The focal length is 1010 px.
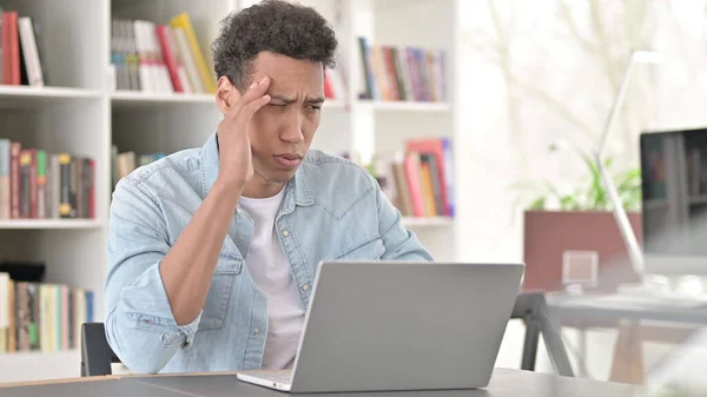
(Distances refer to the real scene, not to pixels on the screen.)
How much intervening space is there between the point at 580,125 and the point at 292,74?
3.37 meters

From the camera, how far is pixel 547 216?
12.0ft

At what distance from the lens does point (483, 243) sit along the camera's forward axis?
4340mm

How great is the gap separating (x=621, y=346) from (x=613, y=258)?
0.86 m

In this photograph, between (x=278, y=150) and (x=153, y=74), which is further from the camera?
(x=153, y=74)

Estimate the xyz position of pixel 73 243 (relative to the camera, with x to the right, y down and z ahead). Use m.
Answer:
(-0.92, 0.15, 3.33)

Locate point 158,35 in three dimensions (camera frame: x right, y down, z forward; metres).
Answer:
(-0.65, -0.54, 3.36)

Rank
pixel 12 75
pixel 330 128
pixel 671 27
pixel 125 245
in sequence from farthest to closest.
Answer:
pixel 671 27, pixel 330 128, pixel 12 75, pixel 125 245

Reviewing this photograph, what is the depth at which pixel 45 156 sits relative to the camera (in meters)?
3.15

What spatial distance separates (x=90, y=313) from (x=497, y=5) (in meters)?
2.62

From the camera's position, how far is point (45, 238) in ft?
11.4

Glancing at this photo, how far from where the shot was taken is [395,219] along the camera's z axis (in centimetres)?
186

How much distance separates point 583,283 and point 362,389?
2.58 m

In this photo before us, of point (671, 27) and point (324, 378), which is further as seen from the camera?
point (671, 27)

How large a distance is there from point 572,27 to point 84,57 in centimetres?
246

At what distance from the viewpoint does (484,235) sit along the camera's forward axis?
14.3 ft

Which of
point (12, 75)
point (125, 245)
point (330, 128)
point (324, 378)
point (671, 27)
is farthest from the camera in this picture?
point (671, 27)

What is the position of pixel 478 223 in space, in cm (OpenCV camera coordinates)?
(53, 10, 429)

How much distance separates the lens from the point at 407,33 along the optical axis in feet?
13.3

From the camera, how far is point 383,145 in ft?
13.1

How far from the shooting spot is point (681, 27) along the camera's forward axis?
462 centimetres

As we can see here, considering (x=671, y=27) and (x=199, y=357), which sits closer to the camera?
(x=199, y=357)

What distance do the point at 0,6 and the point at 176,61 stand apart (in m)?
0.70
